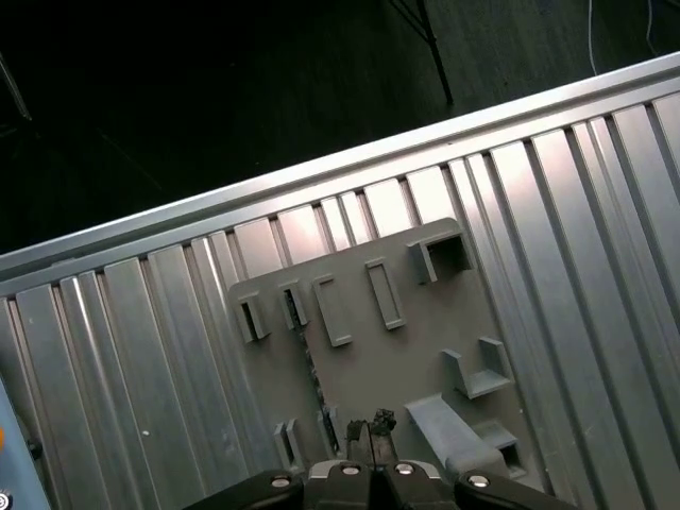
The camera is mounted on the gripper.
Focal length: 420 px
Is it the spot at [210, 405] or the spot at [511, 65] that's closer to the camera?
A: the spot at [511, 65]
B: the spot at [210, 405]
B
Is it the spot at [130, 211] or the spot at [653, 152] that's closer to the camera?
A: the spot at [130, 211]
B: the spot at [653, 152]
B
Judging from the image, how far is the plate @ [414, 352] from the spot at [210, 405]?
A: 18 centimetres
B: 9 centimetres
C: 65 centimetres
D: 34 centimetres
A
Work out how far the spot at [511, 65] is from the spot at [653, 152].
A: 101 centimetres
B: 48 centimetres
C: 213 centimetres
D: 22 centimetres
A
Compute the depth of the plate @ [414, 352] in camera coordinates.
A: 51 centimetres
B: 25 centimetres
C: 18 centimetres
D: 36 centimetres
D
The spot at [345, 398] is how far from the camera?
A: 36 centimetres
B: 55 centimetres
A
